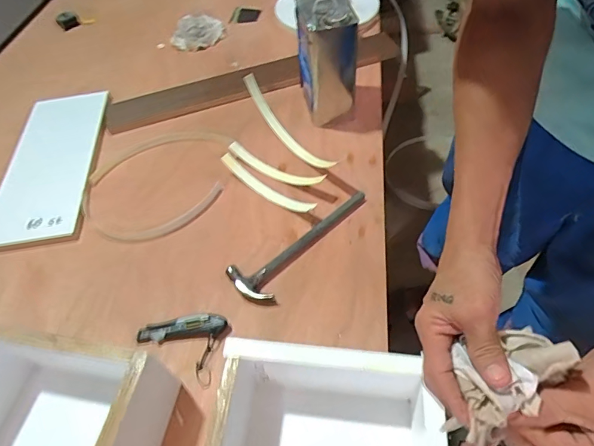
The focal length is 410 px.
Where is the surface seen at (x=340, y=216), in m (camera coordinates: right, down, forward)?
(0.086, -0.012, 0.797)

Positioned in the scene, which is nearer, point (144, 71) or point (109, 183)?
point (109, 183)

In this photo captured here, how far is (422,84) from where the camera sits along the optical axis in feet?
5.336

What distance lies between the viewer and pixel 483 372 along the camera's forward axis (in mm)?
312

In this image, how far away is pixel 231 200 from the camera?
2.771ft

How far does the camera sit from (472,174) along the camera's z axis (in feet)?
1.220

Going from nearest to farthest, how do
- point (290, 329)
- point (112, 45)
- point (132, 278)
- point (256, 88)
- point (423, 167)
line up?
1. point (290, 329)
2. point (132, 278)
3. point (256, 88)
4. point (112, 45)
5. point (423, 167)

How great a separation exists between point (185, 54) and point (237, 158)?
46.3cm

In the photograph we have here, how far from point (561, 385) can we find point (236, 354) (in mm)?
350

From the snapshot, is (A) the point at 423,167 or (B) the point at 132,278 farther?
(A) the point at 423,167

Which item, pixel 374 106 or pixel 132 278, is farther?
pixel 374 106

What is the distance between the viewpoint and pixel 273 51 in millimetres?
1127

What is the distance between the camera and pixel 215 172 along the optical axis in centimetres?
87.1

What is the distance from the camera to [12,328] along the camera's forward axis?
67.3 centimetres

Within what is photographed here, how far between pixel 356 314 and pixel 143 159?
0.576m

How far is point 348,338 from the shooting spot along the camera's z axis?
2.166 ft

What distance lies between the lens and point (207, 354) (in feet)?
2.153

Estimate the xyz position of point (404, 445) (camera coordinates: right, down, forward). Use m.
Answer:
(0.146, 0.300, 0.551)

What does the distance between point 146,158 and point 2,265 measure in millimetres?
342

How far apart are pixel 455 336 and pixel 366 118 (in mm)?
756

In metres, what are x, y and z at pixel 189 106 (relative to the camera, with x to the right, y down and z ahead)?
(-0.269, -0.290, 1.018)

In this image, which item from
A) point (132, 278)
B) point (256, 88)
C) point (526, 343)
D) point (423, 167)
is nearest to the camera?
point (526, 343)

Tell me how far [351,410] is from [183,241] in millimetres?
432
